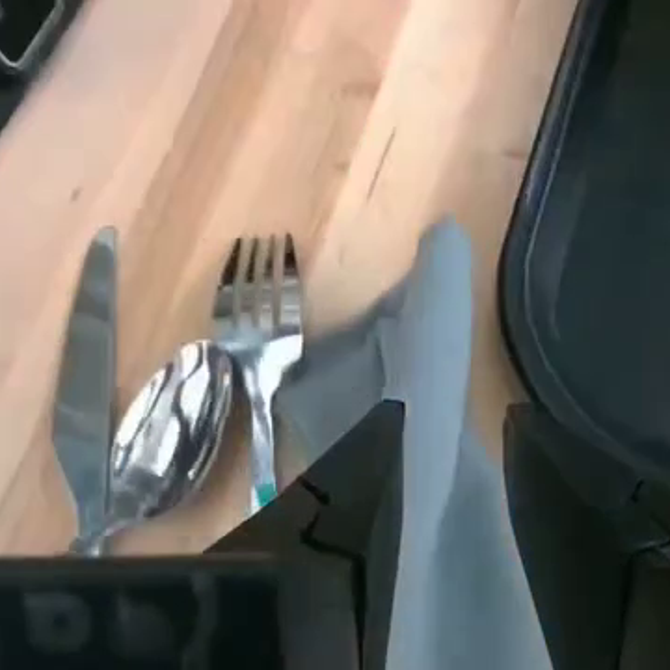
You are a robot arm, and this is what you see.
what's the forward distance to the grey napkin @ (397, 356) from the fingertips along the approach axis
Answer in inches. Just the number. 3.4
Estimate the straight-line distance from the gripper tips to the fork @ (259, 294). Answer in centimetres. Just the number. 12.1
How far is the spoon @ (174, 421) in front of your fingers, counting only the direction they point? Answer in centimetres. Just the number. 7.1
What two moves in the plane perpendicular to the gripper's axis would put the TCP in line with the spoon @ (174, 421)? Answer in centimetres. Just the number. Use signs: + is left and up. [8.5, -3.7]
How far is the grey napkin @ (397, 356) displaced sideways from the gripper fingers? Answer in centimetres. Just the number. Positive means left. 1.6
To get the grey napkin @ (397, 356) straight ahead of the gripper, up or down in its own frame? down
